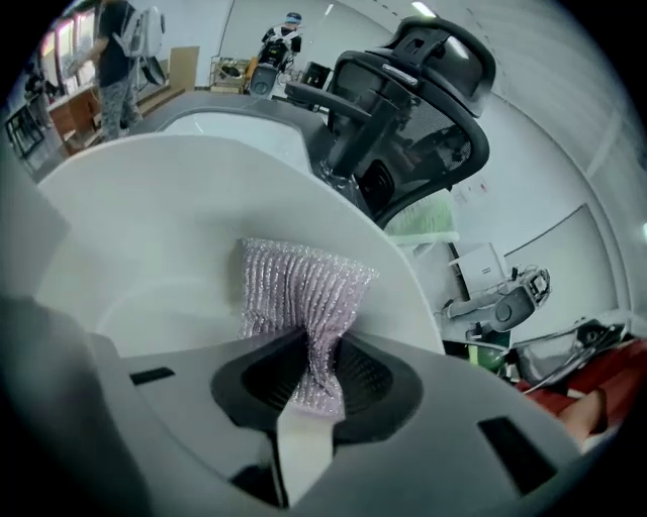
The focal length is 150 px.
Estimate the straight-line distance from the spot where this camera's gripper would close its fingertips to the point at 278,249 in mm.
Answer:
62

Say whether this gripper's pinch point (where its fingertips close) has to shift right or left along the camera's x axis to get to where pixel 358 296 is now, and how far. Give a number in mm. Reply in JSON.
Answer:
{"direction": "right", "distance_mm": 30}

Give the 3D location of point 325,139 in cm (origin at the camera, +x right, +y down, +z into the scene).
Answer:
(0.6, -29.6, 33.8)

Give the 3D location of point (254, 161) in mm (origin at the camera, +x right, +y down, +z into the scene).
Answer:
(-37, -51, 71)

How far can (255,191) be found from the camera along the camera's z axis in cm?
10.0

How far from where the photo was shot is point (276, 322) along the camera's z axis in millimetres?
111

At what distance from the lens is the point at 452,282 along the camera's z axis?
185.7 centimetres

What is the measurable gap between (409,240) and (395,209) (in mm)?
210

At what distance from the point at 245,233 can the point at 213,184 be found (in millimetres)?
46

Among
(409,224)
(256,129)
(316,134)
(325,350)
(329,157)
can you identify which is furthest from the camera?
(409,224)

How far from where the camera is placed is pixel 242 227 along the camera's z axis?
4.37 inches

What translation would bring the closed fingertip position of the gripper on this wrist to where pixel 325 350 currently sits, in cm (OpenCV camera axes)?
(0.9, 1.4, -1.1)

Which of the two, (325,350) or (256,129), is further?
(256,129)

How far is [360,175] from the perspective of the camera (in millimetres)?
535

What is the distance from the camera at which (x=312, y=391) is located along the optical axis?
9.8cm

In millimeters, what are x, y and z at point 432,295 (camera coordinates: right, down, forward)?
(1264, 469, 1510)

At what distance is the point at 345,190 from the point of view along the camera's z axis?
25.4 centimetres

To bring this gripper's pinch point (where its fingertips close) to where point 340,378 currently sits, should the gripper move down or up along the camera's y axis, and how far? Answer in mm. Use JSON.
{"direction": "down", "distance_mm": 38}

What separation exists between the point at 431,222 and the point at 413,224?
7.2 centimetres

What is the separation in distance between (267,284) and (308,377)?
0.263 ft

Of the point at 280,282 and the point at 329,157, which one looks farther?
the point at 329,157

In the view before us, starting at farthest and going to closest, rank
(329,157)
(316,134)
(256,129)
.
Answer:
1. (316,134)
2. (256,129)
3. (329,157)

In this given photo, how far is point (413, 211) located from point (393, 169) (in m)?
0.228

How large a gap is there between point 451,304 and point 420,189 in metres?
1.913

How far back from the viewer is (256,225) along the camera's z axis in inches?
4.32

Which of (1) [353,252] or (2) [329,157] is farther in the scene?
(2) [329,157]

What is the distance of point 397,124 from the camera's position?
0.304m
